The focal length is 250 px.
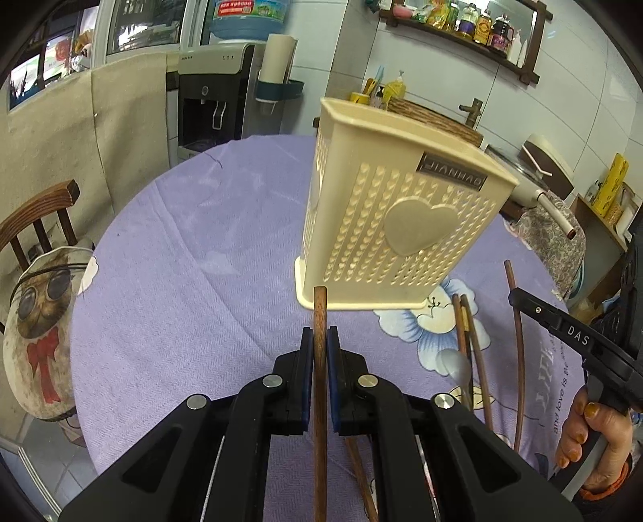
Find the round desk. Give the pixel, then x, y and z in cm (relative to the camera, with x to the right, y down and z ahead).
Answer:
[193, 257], at (-12.6, -1.3, 22.1)

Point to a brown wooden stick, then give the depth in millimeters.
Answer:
(320, 317), 122 millimeters

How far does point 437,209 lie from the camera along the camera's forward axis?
0.140 m

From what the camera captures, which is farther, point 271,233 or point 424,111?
point 424,111

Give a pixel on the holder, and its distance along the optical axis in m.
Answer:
[386, 237], 0.157 m

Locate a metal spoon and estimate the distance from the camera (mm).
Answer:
(454,366), 195 mm

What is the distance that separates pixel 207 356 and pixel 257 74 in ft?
2.601

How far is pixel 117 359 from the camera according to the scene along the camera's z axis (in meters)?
0.136

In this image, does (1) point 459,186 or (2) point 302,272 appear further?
(2) point 302,272

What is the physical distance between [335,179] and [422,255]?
0.311ft

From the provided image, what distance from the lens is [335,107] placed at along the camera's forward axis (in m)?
0.140

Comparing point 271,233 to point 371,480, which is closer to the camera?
point 371,480

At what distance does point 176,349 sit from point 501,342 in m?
0.326

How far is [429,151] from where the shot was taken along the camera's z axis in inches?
4.34

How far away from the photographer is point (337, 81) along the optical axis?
2.443ft

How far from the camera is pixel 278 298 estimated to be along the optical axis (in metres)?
0.211

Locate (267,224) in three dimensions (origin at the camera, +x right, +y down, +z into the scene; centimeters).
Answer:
(-6.1, -5.3, 27.5)

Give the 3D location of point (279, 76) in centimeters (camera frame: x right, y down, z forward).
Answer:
(-12.5, -58.4, 56.5)

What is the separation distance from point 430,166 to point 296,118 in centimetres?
90.9

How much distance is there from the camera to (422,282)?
0.675 ft

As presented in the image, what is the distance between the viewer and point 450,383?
7.19 inches
